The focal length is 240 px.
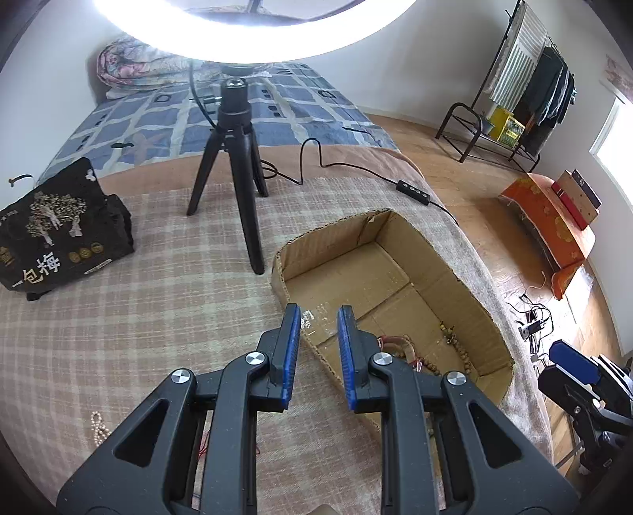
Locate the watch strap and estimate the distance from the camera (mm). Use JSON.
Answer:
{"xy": [396, 343], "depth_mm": 234}

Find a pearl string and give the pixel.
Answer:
[99,426]

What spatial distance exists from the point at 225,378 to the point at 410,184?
475 mm

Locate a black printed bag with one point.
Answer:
(59, 226)

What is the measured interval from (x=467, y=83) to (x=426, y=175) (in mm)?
1233

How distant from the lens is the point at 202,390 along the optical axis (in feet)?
0.214

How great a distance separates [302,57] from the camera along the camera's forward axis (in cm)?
14.9

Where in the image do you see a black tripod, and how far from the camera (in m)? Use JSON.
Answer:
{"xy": [241, 166], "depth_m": 0.212}

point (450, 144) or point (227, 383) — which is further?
point (450, 144)

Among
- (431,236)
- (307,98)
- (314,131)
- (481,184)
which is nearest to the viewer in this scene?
(431,236)

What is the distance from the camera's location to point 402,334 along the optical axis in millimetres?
254

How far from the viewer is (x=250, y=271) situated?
0.272 meters

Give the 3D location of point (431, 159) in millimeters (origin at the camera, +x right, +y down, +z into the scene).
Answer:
(710, -562, 1326)

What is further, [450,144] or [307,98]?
[450,144]

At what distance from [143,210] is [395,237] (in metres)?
0.353

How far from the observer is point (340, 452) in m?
0.170

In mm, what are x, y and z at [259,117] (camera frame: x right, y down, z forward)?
(-147, -337, 543)

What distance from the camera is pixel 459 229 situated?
1.323ft

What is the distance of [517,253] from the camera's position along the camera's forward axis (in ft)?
3.245

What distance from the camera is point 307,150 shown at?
445 mm

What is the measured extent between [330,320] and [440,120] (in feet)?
7.140
